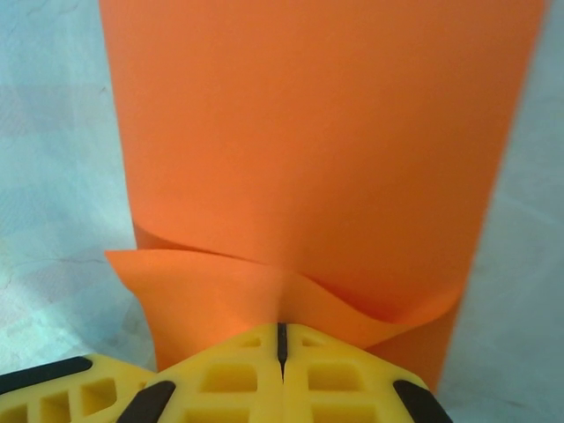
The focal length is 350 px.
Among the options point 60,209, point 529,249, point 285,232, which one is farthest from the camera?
point 60,209

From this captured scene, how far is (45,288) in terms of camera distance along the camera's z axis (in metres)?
0.178

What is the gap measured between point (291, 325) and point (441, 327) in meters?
0.035

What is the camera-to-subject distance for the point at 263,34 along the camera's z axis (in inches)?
2.79

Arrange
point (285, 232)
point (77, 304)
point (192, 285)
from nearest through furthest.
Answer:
point (285, 232) < point (192, 285) < point (77, 304)

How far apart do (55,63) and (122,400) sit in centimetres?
11.3

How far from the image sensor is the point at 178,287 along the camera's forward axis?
109 millimetres

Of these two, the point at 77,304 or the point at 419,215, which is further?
the point at 77,304

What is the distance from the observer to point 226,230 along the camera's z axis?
9.2cm

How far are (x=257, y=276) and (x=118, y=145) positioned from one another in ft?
0.201

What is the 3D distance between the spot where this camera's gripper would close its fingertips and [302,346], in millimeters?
18

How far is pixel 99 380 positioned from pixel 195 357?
0.218 feet

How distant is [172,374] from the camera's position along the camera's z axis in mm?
65

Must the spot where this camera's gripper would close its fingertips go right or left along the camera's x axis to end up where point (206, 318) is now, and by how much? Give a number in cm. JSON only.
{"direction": "left", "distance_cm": 2.4}

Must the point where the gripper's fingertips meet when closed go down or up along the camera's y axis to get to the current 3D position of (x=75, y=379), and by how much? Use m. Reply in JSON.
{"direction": "down", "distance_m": 0.021}

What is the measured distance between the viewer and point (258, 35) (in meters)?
0.071

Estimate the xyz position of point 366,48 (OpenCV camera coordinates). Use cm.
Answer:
(1.6, -2.9, 6.1)

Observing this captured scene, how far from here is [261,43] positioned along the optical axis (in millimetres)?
72

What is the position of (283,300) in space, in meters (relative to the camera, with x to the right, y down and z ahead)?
(0.001, 0.022, 0.088)

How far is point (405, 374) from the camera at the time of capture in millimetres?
64

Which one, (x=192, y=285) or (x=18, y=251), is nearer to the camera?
(x=192, y=285)

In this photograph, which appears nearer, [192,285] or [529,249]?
[529,249]

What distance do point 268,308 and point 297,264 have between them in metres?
0.018

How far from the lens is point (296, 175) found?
0.250 ft

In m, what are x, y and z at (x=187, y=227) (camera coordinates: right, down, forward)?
(-0.026, 0.004, 0.100)

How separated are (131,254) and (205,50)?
6.6 cm

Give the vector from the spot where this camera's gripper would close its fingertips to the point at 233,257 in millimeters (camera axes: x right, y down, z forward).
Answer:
(-13, -23, 1)
